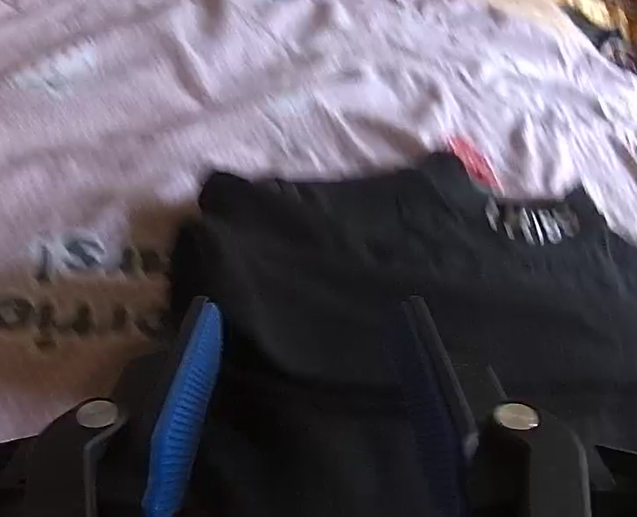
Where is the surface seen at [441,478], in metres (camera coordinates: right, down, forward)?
(0.019, 0.035, 0.078)

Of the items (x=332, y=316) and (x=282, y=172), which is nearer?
(x=332, y=316)

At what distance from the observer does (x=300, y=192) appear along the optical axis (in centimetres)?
26.9

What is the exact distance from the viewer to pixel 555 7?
0.939 meters

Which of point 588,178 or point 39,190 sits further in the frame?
point 588,178

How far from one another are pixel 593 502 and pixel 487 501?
0.73 inches

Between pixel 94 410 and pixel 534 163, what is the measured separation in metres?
0.421

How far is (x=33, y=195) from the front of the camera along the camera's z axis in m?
0.220

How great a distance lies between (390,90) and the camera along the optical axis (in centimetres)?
40.6

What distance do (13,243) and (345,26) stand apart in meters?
0.359

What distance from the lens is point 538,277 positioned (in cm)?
30.2

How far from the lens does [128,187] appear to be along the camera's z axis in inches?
9.69

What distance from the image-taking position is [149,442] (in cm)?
7.5

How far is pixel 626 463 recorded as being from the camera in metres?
0.074

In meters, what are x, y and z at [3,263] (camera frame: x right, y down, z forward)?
(-0.129, 0.006, 0.196)

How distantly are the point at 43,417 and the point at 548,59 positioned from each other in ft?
2.239

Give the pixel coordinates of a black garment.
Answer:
[444,317]

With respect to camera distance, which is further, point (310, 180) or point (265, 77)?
point (265, 77)
